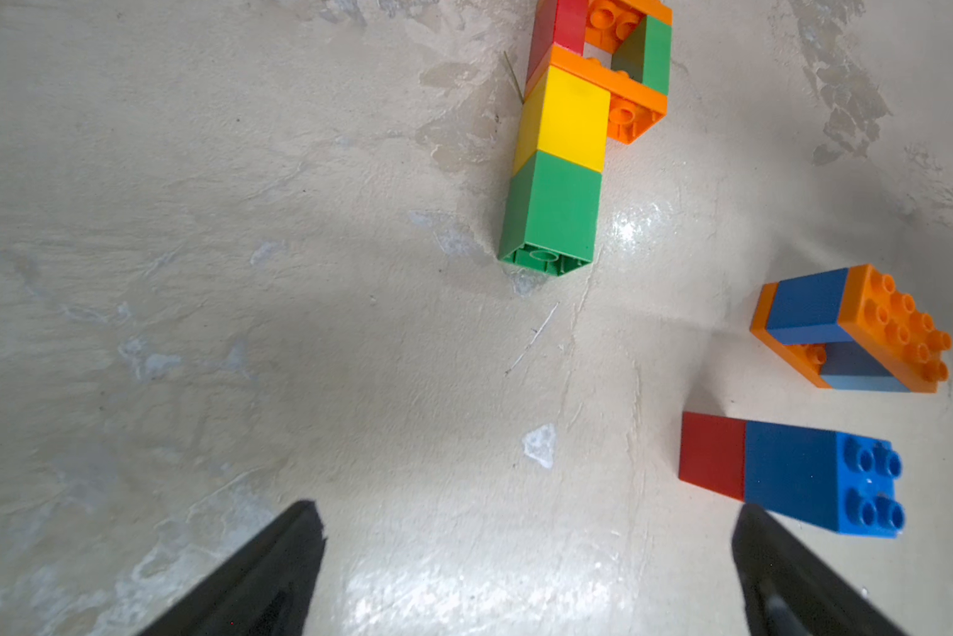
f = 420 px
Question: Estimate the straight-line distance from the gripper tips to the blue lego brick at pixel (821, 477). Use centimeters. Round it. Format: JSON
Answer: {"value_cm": 12}

